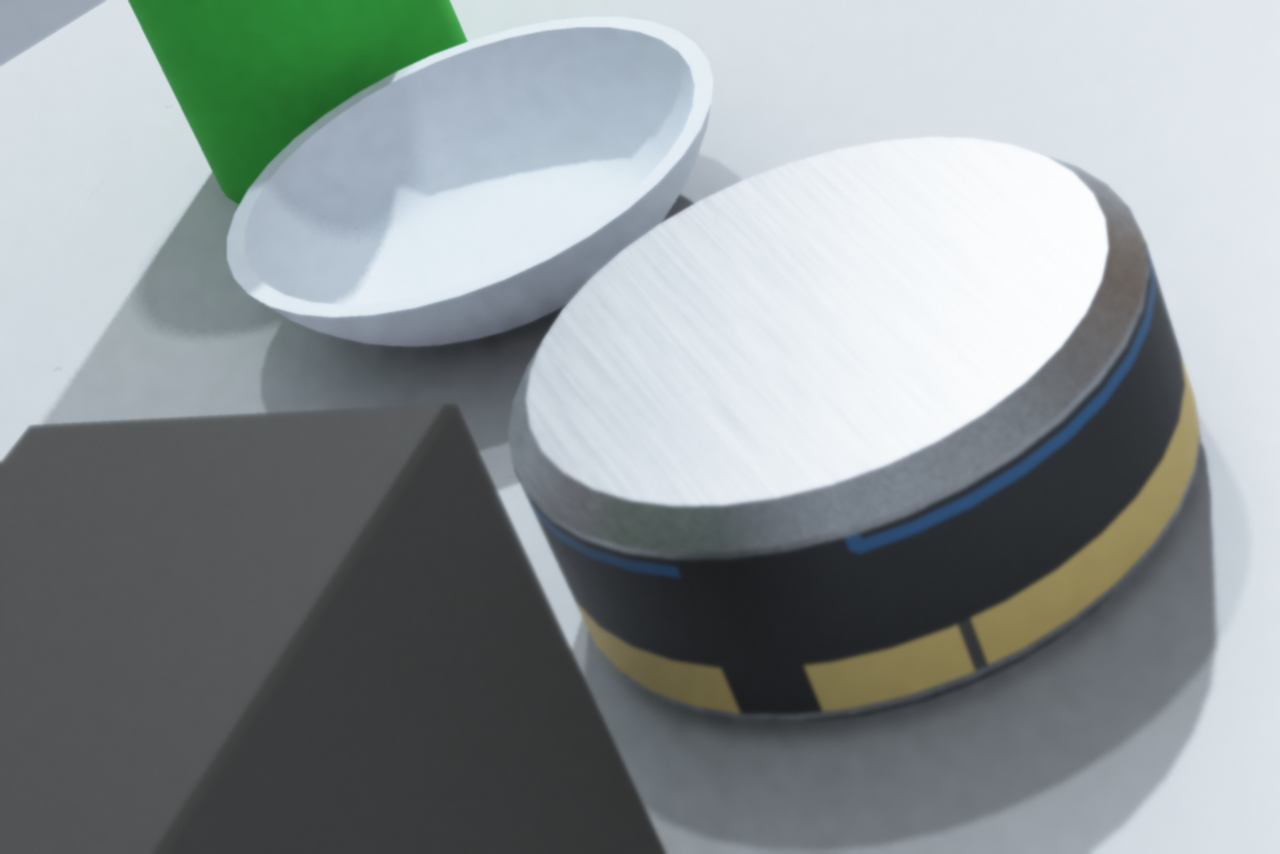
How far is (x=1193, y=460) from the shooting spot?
0.412 m

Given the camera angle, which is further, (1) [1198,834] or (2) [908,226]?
(2) [908,226]

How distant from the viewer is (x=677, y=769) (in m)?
0.408

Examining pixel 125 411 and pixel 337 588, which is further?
pixel 125 411

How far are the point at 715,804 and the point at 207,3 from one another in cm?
20.2

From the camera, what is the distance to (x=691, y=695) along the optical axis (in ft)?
1.335

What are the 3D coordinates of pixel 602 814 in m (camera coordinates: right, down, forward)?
(-0.004, 0.043, 0.364)

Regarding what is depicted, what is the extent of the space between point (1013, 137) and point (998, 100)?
13 mm

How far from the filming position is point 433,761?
13.19 inches

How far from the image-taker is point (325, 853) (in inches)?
12.52

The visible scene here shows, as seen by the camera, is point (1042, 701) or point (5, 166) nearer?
point (1042, 701)

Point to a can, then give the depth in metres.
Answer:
(859, 429), 0.390 metres

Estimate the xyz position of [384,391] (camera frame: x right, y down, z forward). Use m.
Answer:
(-0.039, -0.005, 0.506)

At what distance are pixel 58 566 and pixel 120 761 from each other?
0.126 feet

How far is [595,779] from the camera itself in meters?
0.363

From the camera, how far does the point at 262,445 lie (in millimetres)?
347

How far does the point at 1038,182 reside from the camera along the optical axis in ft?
1.380
